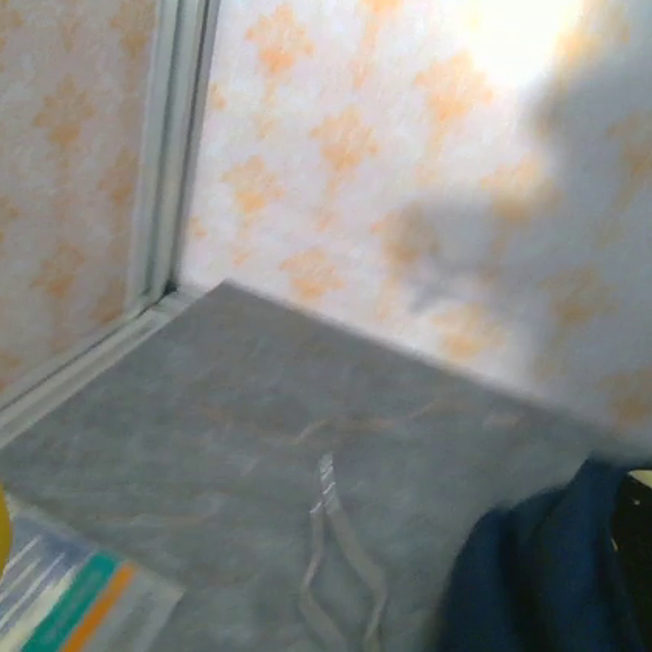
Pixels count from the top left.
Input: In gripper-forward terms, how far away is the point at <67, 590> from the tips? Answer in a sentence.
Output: The fingertips would come level with the point at <67, 590> after a forward move of 4.8 inches.
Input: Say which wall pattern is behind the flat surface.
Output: Orange floral motifs on white
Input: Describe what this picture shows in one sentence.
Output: A pair of metal tweezer-like tips reaches over a grey marbled surface in a corner, with orange-patterned walls, a striped flat item at the lower left and dark blue fabric at the lower right.
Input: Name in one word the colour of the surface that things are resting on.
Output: Grey
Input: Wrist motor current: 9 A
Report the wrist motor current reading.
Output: 9 A
